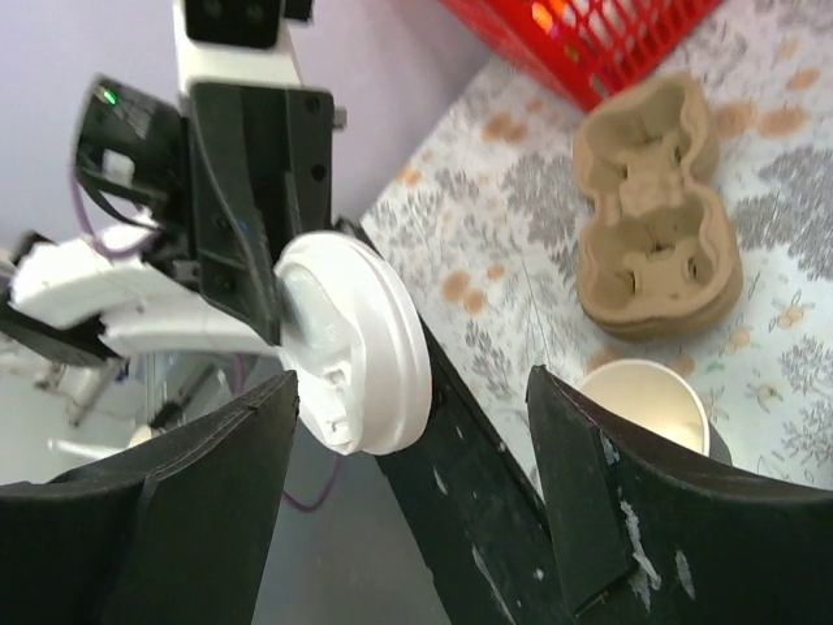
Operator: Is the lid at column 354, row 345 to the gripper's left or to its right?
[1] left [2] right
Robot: [1]
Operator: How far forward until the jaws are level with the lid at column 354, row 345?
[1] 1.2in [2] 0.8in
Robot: [2]
